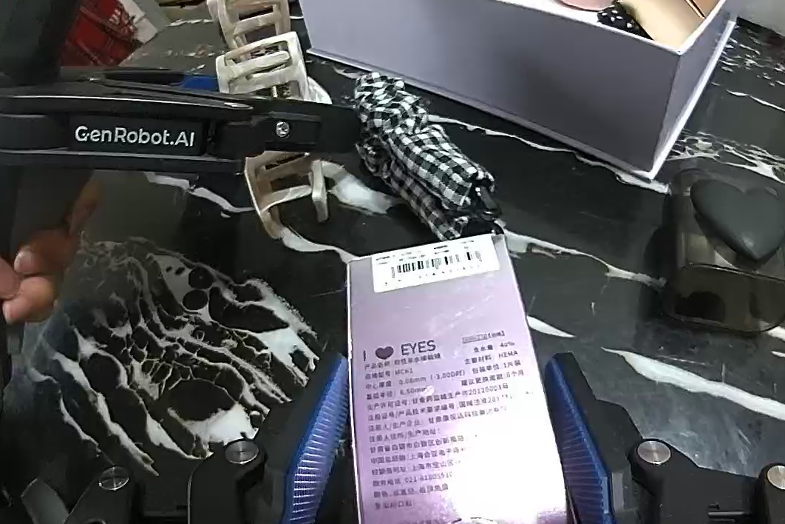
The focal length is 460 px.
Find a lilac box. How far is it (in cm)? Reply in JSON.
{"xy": [451, 430], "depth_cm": 10.4}
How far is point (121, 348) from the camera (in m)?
0.145
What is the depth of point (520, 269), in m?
0.154
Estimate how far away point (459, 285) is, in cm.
13.3
